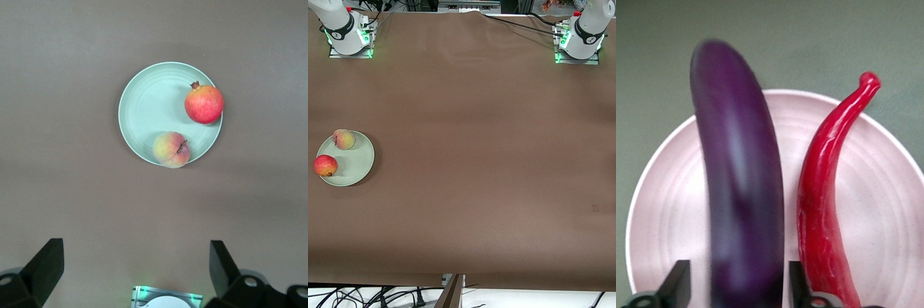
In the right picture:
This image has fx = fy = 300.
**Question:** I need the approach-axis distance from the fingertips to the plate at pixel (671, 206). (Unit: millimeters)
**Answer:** About 48 millimeters along the axis.

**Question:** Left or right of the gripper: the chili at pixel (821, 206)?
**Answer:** I'd say right.

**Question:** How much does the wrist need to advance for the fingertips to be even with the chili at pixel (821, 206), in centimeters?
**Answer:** Looks like 3.2 centimeters.

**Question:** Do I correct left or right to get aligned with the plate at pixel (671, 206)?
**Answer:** That's left.

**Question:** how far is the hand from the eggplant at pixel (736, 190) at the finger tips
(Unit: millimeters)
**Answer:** roughly 52 millimeters

